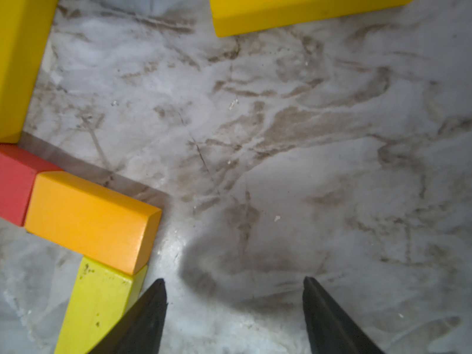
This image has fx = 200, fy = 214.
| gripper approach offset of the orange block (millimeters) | 14 |
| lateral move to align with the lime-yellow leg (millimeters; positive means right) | -72 |
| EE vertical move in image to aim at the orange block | up |
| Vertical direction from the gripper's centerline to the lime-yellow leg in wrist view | down |
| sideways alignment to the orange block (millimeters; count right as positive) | -70 |
